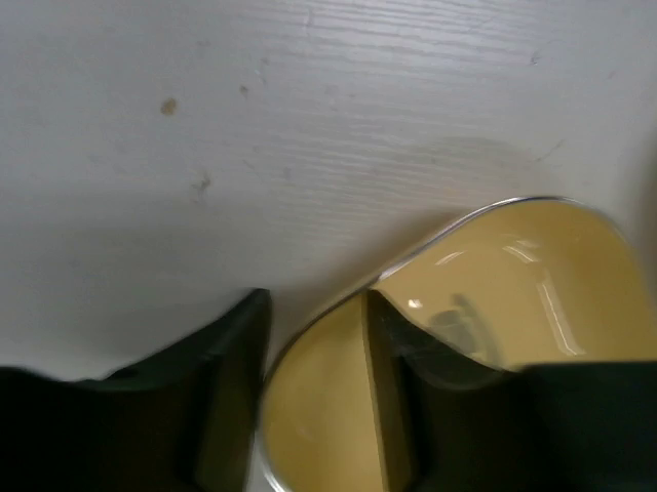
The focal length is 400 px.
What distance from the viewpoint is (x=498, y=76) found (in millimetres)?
141

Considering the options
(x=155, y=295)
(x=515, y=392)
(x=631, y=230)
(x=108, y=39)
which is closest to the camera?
(x=515, y=392)

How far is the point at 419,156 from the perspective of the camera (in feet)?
0.473

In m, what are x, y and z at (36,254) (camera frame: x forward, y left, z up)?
(0.133, 0.098, -0.001)

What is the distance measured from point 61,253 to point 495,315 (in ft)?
0.519

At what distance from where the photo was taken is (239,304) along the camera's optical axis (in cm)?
12.3

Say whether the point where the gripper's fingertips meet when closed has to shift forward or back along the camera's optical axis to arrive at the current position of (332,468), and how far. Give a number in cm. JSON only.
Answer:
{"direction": "forward", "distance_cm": 2.4}

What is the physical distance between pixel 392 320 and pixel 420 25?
9.8 cm

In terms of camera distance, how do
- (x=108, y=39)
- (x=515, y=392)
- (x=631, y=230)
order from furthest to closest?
(x=631, y=230) → (x=108, y=39) → (x=515, y=392)

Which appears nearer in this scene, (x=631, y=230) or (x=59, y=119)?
(x=59, y=119)

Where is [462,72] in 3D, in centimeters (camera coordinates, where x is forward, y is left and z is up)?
(13.9, -4.6, 6.2)

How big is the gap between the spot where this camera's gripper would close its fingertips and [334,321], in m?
0.014

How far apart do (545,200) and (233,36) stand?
4.94 inches

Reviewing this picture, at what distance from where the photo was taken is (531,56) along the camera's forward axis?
0.462 feet

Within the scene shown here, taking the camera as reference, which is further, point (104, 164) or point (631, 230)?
point (631, 230)

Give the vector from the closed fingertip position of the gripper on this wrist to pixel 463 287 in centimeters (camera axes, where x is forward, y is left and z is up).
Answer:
(0.2, -5.6, 0.3)

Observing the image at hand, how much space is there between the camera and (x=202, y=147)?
13.2 cm

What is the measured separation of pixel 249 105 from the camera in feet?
0.428

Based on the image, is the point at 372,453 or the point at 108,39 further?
the point at 372,453

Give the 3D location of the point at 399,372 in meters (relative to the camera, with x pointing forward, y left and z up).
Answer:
(0.078, -0.013, -0.024)

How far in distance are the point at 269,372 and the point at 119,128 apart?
0.100 m

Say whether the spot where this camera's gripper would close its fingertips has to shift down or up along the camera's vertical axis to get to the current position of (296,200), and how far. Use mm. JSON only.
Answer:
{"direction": "up", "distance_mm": 34}

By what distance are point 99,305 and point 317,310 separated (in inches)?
3.07

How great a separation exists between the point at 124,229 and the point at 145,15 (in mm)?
67

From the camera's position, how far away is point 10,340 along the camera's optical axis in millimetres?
139

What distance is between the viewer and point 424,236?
153 millimetres

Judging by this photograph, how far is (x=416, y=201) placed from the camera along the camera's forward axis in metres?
0.149
